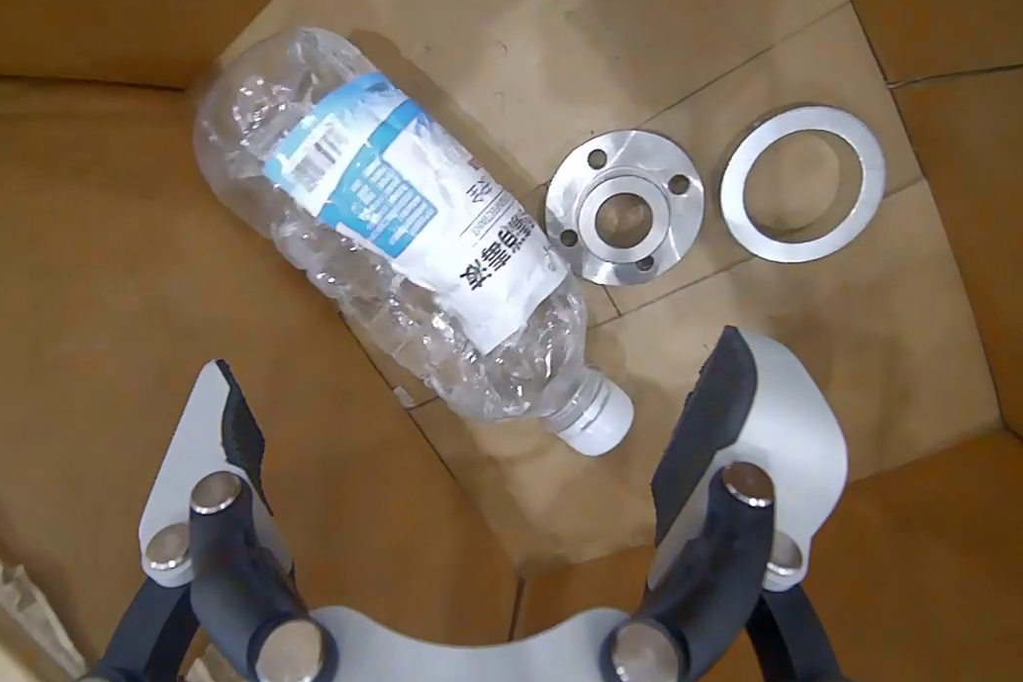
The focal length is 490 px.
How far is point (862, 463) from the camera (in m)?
0.190
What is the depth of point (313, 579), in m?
0.161
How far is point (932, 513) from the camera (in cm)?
15.9
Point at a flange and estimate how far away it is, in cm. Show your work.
Location: (641, 170)
Edge pixels: (578, 147), (672, 265)
Size in the image = √((672 - 578)² + (265 - 147)²) = 151 px
Actual size ≈ 5.7 cm
Distance = focal length × actual size / size in the image = 490 × 5.7 / 151 = 18.5 cm
